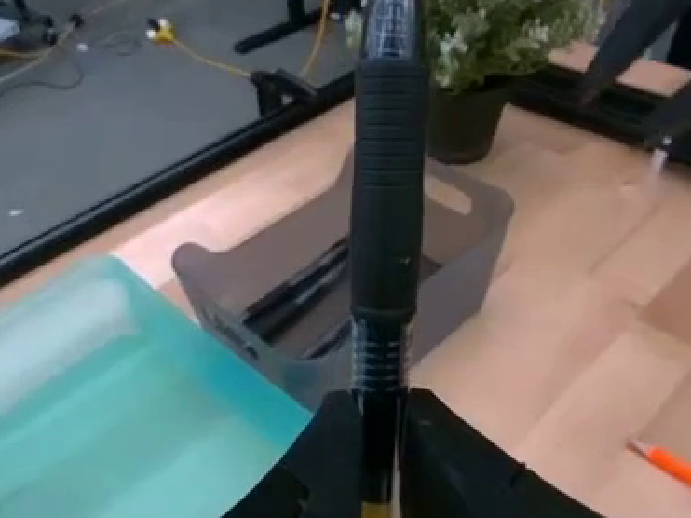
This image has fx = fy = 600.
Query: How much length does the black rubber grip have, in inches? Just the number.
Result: 1.5
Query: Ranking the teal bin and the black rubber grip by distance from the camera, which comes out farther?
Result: teal bin
